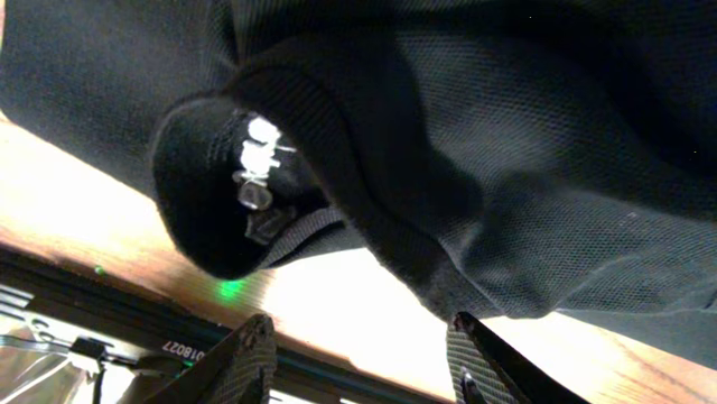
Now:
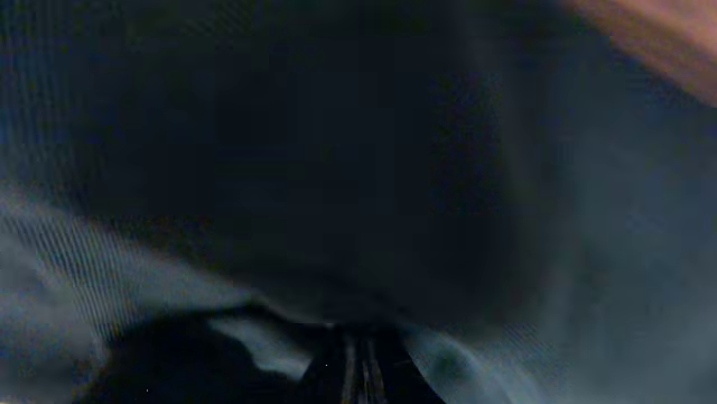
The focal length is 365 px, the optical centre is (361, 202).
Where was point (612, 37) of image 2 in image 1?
out of view
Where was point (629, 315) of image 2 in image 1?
out of view
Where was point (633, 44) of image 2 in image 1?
out of view
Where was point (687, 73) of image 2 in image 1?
out of view
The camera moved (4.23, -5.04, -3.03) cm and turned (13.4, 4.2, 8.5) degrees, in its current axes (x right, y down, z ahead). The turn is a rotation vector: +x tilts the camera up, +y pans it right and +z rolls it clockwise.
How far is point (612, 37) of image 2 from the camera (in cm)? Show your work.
Same point in image 1: out of view, so can't triangulate
Estimated depth ≈ 9.0 cm
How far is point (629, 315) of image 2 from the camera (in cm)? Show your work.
Same point in image 1: out of view, so can't triangulate
Estimated depth ≈ 12.3 cm
